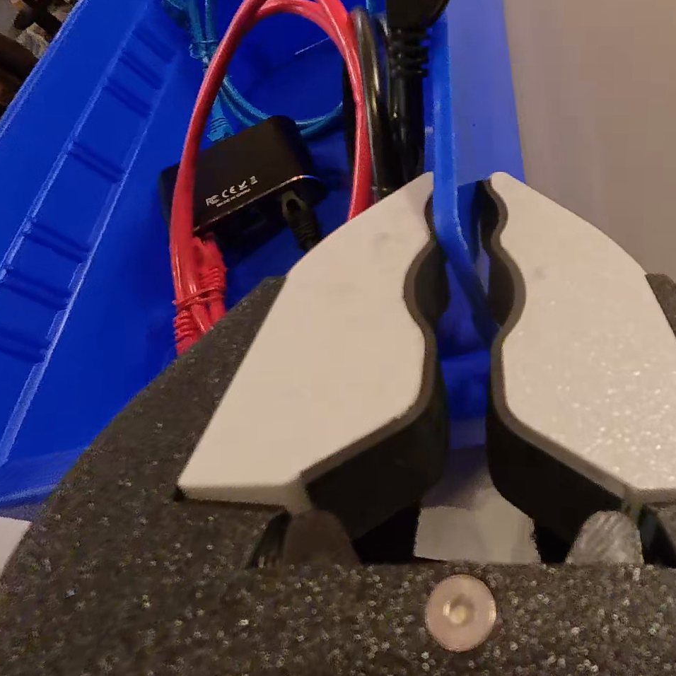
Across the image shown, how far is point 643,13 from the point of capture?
0.209 meters

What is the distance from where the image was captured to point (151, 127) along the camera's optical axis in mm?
321

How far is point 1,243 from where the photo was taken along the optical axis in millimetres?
259

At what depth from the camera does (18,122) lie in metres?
0.273

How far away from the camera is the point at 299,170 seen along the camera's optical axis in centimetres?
25.3

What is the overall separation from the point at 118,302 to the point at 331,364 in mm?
226

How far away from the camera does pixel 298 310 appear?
92mm

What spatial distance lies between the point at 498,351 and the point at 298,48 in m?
0.341

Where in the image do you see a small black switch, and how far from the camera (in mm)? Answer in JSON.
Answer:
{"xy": [235, 179], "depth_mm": 268}

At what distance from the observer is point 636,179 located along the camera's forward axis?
0.185 metres

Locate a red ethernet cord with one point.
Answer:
(198, 288)

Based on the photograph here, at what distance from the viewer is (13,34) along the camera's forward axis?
1875mm

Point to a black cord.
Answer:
(411,32)

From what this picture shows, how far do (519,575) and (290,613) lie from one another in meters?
0.020

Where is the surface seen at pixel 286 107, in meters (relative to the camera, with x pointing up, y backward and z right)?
(0.140, -0.336, -0.029)

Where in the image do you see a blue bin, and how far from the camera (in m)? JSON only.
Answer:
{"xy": [7, 281], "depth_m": 0.256}

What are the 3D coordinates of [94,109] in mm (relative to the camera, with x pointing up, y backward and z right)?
(116, -299, -117)

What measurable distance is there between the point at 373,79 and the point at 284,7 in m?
0.091
